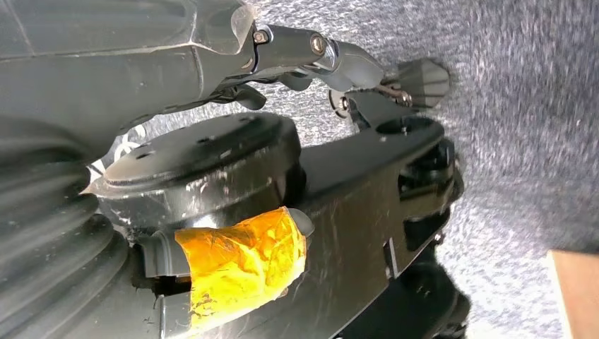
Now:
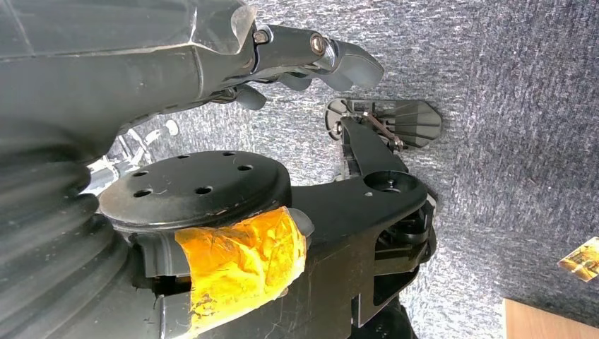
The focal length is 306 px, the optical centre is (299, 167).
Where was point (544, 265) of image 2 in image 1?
[588, 206]
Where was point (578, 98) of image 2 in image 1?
[593, 18]
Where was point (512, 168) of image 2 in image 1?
[533, 109]
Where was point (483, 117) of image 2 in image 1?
[492, 62]
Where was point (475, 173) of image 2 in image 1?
[494, 123]
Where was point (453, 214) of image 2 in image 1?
[478, 170]
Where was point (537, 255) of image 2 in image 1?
[578, 196]
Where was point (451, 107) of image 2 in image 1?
[456, 59]
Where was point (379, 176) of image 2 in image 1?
[392, 126]
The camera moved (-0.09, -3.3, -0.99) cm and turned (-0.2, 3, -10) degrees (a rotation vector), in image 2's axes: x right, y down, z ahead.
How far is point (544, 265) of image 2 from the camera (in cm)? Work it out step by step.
In image 1: (588, 206)
Lens distortion: small
With the camera's turn undone = (588, 206) rotated by (0.2, -3, 10) degrees = (549, 249)
Shift in y = 249 − 265 = -16 px
Pixels from centre = 249 − 167 = 82 px
Depth = (focal length × move down − pixels from centre × move ahead) / shift = (306 × (-3.3) − 82 × (-0.99)) / (-16) = (-1009.8 − (-81.18)) / (-16) = -928.62 / (-16) = 58.0 cm
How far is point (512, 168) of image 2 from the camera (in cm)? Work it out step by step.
In image 1: (533, 109)
Lens distortion: small
With the camera's turn undone = (533, 109) rotated by (0.2, -3, 10) degrees = (515, 149)
Shift in y = 149 − 168 = -19 px
Pixels from centre = 149 − 167 = -18 px
Depth = (focal length × move down − pixels from centre × move ahead) / shift = (306 × (-3.3) − (-18) × (-0.99)) / (-19) = (-1009.8 − 17.82) / (-19) = -1027.62 / (-19) = 54.1 cm
